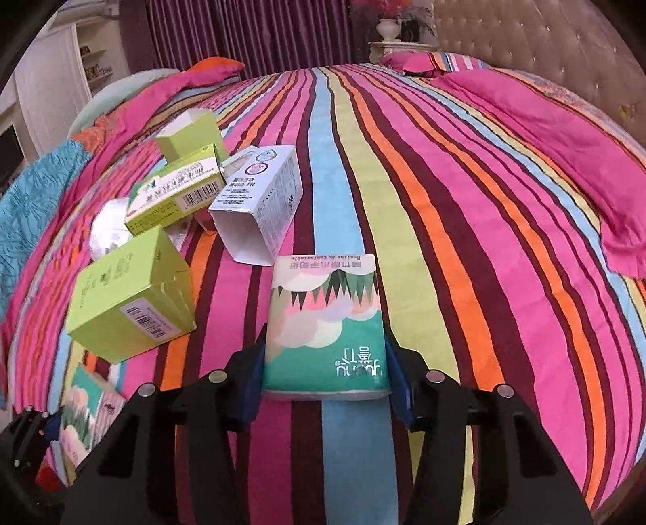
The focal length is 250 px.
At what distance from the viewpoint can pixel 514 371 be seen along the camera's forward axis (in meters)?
0.10

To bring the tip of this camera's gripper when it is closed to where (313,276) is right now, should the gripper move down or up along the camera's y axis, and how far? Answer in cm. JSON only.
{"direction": "up", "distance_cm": 3.2}

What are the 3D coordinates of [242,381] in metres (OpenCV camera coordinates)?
(-0.029, 0.039, 0.074)

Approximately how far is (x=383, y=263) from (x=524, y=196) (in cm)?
17.4

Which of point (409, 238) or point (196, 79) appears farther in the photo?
point (196, 79)

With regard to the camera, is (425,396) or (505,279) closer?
(425,396)

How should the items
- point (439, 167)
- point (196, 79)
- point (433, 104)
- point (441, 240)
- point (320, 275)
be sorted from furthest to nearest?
1. point (196, 79)
2. point (433, 104)
3. point (439, 167)
4. point (441, 240)
5. point (320, 275)

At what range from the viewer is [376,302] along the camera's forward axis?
0.360 feet

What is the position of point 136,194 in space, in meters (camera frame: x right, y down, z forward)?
(-0.156, -0.060, 0.152)

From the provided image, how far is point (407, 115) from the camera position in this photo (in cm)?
32.7

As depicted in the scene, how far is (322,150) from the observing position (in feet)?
0.83

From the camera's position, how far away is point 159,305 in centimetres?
11.0

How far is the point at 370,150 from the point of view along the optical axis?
0.809 feet

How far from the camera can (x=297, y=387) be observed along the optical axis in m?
0.09

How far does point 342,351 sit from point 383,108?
0.41 m

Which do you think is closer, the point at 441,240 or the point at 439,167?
the point at 441,240

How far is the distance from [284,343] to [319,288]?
2.9 cm

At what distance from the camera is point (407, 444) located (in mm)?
86

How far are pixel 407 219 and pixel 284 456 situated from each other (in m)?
0.17

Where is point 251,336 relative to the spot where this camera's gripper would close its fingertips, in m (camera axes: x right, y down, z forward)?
(-0.043, 0.002, 0.001)

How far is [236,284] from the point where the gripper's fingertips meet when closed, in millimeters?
69

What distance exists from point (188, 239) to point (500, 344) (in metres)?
0.24

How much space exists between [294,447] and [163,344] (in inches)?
4.14

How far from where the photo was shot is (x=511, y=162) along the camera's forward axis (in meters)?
0.22

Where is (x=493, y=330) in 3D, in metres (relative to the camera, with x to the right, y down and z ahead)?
(0.093, 0.036, 0.113)

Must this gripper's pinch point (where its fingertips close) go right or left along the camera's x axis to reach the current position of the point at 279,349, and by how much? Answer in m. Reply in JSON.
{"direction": "left", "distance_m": 0.020}

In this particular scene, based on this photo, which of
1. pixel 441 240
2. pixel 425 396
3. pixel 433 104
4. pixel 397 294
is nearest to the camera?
pixel 425 396
